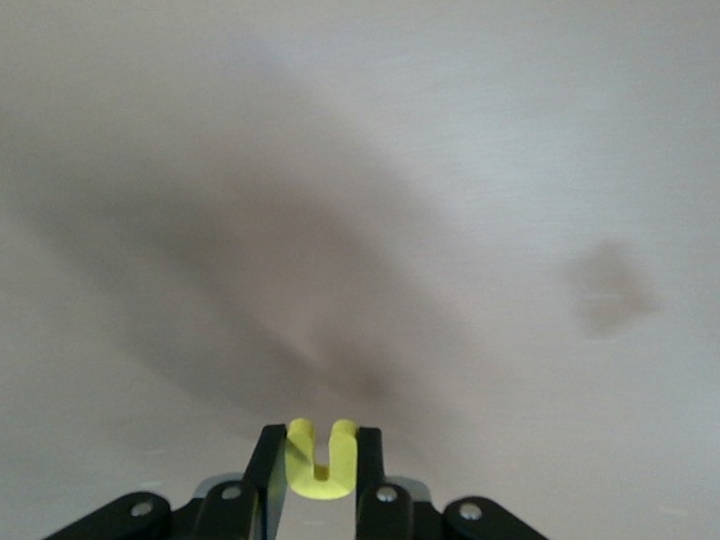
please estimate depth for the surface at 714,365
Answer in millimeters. Looks like 174 millimeters.
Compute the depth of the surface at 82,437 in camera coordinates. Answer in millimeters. Approximately 180 millimeters.
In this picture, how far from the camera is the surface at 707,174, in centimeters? 16.0 centimeters from the camera.
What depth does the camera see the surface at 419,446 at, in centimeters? It's roughly 18.0 centimeters from the lens.
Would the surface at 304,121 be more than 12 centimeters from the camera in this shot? Yes.
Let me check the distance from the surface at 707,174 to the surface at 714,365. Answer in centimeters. roughly 6.8 centimeters
